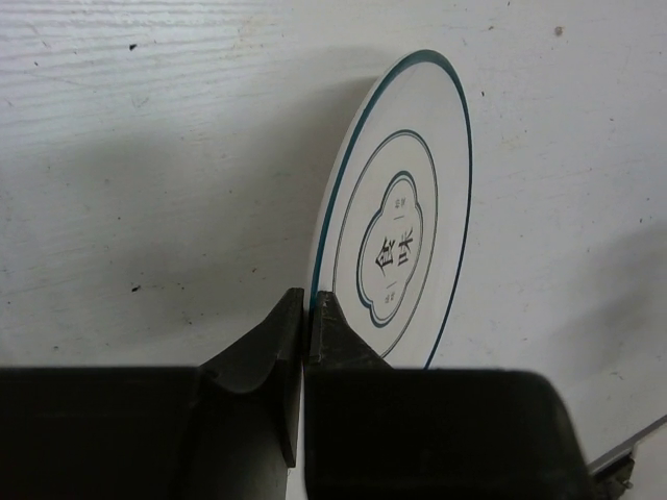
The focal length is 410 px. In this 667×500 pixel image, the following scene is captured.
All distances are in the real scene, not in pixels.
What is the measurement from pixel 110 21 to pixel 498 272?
0.276 meters

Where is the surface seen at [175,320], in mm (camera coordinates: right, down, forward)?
(-76, 34, 207)

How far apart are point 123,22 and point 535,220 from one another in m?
0.280

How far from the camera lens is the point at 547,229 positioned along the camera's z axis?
309 millimetres

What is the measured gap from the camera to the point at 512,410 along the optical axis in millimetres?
32

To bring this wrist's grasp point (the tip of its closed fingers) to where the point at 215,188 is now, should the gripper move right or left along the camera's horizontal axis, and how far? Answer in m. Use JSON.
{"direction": "left", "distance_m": 0.047}

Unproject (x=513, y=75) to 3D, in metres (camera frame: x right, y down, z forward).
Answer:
(0.113, -0.107, 0.244)

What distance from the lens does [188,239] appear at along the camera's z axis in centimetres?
19.5

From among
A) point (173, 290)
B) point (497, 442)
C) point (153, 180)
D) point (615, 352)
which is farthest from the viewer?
point (615, 352)

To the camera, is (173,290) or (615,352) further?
(615,352)

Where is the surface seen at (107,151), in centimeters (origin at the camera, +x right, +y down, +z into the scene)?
(-9.0, -4.2, 16.8)

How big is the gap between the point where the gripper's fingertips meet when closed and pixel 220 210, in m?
0.076

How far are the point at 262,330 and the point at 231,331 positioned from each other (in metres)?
0.129

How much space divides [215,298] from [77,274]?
2.50 inches

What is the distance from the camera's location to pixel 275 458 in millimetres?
68

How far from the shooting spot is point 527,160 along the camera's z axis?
0.274 m

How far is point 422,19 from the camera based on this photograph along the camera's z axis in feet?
0.679

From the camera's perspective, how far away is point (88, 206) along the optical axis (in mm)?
172

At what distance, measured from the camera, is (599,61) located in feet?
0.889

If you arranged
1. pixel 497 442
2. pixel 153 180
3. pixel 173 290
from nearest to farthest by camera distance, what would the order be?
pixel 497 442
pixel 153 180
pixel 173 290

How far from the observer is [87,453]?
3.0cm

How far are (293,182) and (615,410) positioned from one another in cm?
50.3

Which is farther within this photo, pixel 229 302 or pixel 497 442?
pixel 229 302

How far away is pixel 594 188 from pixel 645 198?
0.077m

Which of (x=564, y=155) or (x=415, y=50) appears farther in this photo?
(x=564, y=155)

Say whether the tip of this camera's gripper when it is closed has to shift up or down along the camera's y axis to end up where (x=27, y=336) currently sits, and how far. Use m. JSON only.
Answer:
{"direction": "down", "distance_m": 0.020}

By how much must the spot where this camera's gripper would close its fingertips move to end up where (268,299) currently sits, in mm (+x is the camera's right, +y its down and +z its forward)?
(-26, 8, 76)
